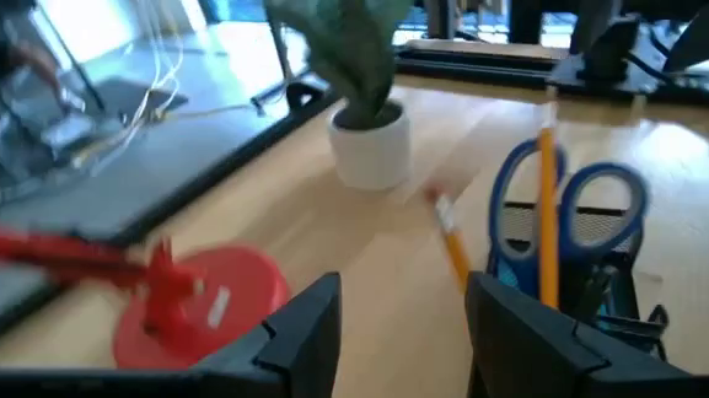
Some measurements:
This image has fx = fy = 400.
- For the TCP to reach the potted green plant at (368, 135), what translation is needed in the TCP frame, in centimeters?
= 0.2 to the left / 0.1 up / 33.1 forward
